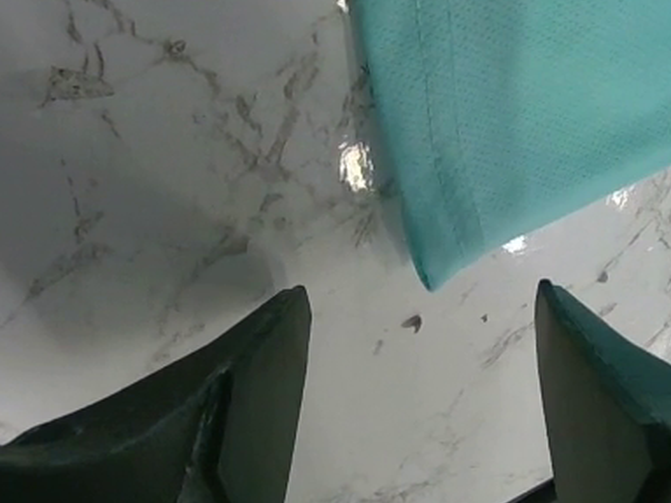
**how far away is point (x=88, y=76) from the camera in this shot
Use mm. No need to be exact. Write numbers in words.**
one hundred seven millimetres

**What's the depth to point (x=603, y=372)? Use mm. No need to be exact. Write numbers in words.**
ninety-three millimetres

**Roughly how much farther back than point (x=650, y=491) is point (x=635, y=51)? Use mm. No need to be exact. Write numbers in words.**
seventy-six millimetres

